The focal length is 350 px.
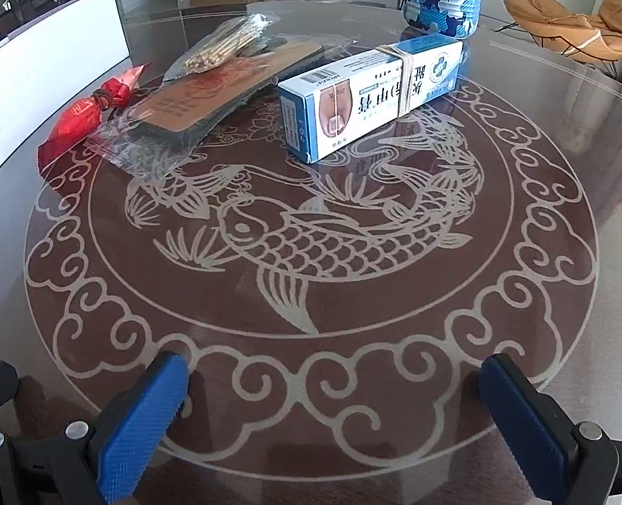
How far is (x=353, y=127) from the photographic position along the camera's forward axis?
0.181 m

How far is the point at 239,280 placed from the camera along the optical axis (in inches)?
5.43

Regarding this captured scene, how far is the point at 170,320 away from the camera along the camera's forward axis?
0.421 feet

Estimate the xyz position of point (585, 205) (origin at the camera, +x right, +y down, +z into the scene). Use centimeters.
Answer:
(16.3, -2.9, 15.7)

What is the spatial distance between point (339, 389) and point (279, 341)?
0.091 feet

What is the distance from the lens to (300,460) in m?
0.096

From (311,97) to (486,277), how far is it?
11.2 centimetres

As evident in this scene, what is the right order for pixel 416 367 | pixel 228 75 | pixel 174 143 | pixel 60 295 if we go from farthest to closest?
pixel 228 75, pixel 174 143, pixel 60 295, pixel 416 367

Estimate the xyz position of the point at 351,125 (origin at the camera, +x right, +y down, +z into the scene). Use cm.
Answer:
(2.2, -6.9, 17.8)

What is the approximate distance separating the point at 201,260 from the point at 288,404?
72 mm

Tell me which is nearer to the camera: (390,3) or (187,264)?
(187,264)

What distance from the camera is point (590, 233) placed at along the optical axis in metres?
0.144

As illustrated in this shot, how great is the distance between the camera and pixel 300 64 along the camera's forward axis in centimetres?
23.5

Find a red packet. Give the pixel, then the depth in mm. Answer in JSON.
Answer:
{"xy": [87, 115], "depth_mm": 206}

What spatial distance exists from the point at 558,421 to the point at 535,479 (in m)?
0.016

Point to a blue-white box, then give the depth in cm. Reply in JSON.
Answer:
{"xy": [371, 96], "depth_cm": 17.3}

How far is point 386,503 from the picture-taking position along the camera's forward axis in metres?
0.086

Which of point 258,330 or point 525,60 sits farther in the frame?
point 525,60

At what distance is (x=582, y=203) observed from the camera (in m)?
0.157
